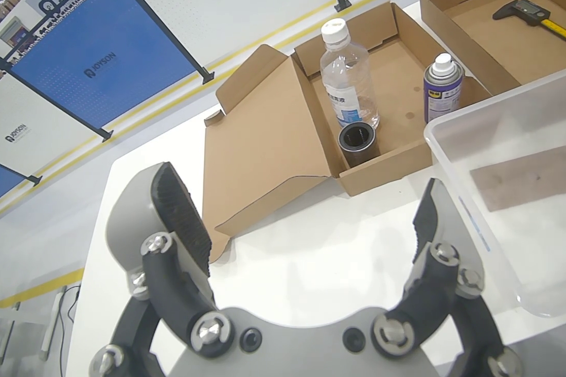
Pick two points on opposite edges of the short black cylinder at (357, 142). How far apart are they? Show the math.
True size ≈ 4.9 cm
Edge pixels: (341, 150), (375, 134)
Size in the image = √((375 - 341)² + (150 - 134)²) = 38 px
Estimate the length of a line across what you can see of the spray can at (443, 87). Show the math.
True size ≈ 4.4 cm
Edge pixels: (424, 87), (461, 88)
Size in the image = √((461 - 424)² + (88 - 87)²) = 37 px
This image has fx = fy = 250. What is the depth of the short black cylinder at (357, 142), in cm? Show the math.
Distance from the camera = focal length × true size / size in the image = 250 × 4.9 / 38 = 32.2 cm
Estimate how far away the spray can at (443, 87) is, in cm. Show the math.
Distance from the camera = focal length × true size / size in the image = 250 × 4.4 / 37 = 29.7 cm
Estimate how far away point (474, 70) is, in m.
0.377
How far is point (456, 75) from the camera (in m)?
0.285
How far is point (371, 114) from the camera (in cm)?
37.7
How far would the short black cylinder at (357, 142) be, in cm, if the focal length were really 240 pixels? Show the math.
Distance from the camera = focal length × true size / size in the image = 240 × 4.9 / 38 = 30.9 cm
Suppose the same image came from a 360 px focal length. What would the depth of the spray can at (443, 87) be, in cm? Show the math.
Distance from the camera = focal length × true size / size in the image = 360 × 4.4 / 37 = 42.8 cm
